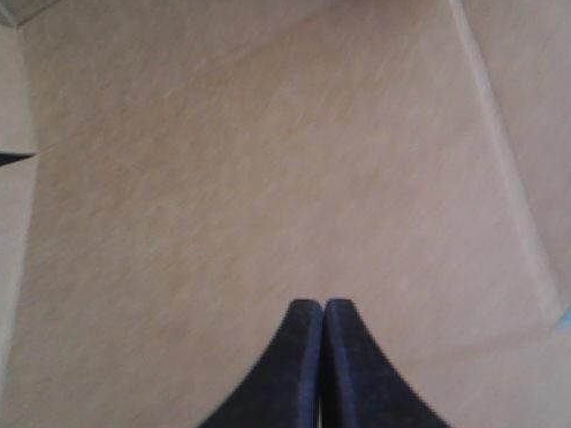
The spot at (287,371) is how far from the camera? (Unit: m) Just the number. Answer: 0.090
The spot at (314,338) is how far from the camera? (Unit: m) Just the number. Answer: 0.100
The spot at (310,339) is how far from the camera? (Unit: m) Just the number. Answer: 0.099
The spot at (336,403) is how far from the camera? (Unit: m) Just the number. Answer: 0.085
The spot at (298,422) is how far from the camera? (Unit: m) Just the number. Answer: 0.076
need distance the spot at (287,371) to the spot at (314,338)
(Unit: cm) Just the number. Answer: 1.2
